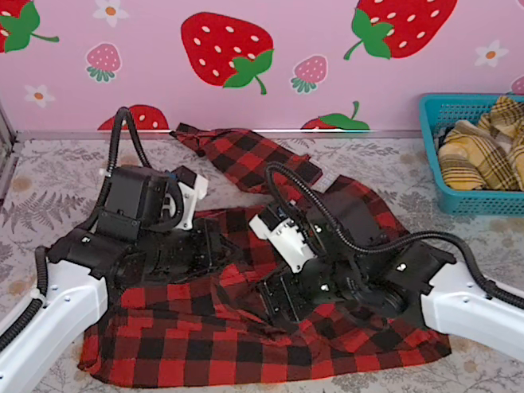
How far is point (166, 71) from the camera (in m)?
1.158
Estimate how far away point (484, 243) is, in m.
1.064
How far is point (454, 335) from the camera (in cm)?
57.5
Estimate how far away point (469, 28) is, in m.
1.085
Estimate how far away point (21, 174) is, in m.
1.175
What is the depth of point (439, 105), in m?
1.188
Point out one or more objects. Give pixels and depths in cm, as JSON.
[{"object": "yellow plaid shirt", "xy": [515, 147], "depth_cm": 107.7}]
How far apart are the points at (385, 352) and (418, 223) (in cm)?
28.0
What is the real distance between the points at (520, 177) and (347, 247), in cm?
57.0
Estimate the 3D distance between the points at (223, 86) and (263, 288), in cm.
58.0
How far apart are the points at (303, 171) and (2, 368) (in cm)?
79.1
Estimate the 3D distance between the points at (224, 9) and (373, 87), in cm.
34.5
